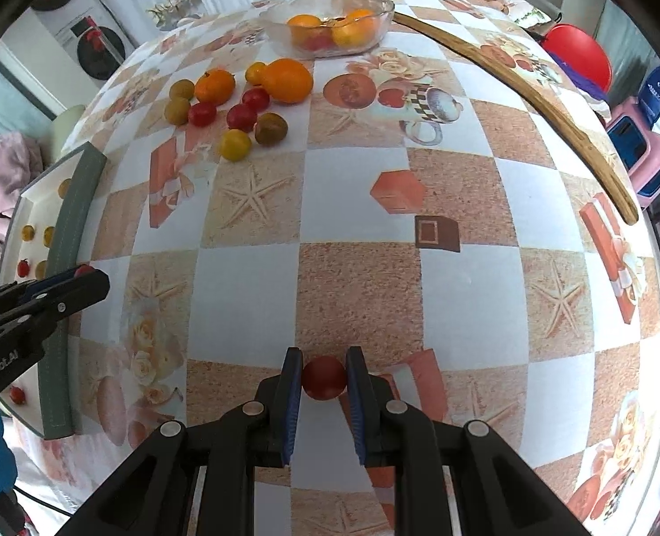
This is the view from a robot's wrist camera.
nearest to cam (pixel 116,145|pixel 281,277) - pixel 281,277
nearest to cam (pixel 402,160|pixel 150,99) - pixel 402,160
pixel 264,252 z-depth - 14.7 cm
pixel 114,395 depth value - 13.0 cm
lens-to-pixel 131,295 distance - 15.0 cm
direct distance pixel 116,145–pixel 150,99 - 7.4 cm
